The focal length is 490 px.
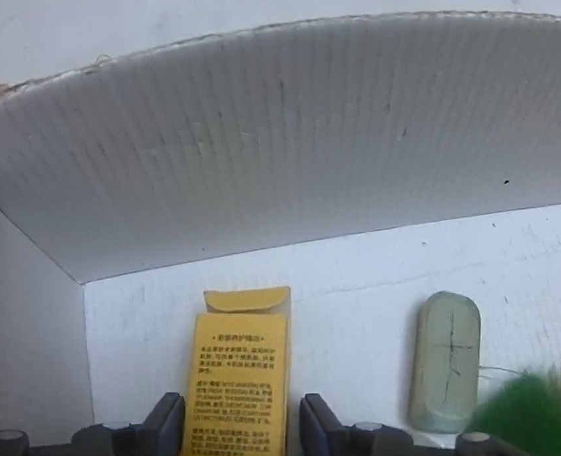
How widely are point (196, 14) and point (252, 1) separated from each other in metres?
0.034

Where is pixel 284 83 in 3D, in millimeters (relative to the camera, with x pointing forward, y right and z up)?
(124, 1, 37)

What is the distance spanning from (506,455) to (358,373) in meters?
0.097

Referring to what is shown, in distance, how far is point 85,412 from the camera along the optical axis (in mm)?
165

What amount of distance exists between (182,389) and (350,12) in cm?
22.1

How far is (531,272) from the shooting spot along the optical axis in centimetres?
19.2

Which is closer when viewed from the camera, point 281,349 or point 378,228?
point 281,349

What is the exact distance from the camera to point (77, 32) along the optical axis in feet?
0.894

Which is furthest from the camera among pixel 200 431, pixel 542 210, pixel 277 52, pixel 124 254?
pixel 542 210

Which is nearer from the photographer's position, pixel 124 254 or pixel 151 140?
pixel 151 140

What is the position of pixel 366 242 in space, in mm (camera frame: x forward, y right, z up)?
(200, 35, -6)

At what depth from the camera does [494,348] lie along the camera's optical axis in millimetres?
179

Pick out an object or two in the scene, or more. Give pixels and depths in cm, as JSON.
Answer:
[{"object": "red-rimmed cardboard box", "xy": [322, 119], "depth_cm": 13.8}]

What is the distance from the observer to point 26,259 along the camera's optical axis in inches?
5.90

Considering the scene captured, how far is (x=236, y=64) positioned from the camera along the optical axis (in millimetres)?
116

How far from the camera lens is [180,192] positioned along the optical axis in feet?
0.511

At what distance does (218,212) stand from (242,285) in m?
0.037

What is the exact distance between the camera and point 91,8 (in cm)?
28.3
